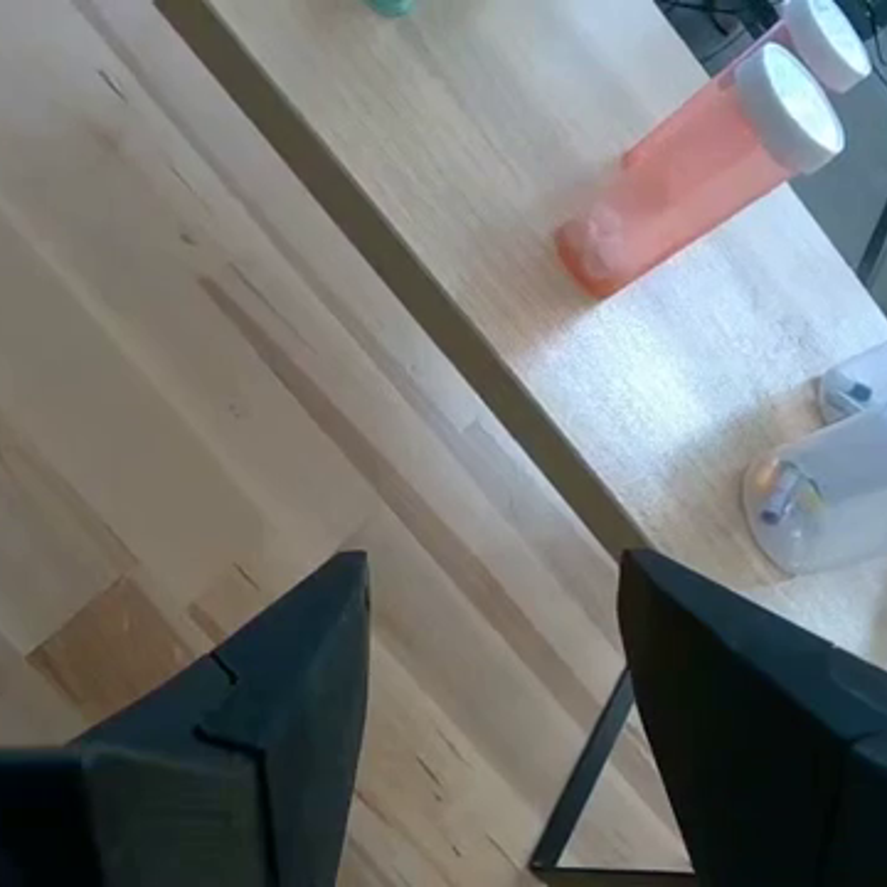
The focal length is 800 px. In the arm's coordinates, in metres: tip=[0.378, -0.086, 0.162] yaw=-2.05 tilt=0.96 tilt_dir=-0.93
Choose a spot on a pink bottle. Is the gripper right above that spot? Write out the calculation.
Pink bottle: at (757, 134)
Where the gripper would land: (159, 727)
Gap right in the picture ~ 0.051 m
Gap up in the picture ~ 0.095 m
Picture right, in the arm's axes = (cos(yaw), sin(yaw)) = (cos(-2.05), sin(-2.05)) = (-0.461, -0.887)
Picture up, in the arm's axes = (-sin(yaw), cos(yaw)) = (0.887, -0.461)
Move = gap right * picture right + gap up * picture up = 0.051 * (-0.461, -0.887) + 0.095 * (0.887, -0.461) = (0.061, -0.089) m
Goal = tip + move = (0.378, -0.086) + (0.061, -0.089) = (0.439, -0.175) m
Length of the move = sqrt(0.061**2 + (-0.089)**2) = 0.108 m
Lined up (within 0.02 m)? 0.108 >= 0.02, so no
